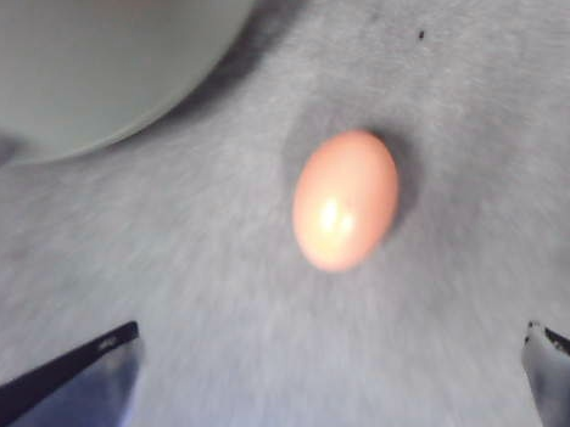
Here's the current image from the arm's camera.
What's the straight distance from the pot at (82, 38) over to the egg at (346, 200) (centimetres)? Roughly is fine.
11cm
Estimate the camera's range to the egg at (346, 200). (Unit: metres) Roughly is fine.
0.22m
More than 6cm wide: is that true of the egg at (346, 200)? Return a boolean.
false
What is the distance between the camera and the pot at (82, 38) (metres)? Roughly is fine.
0.18m
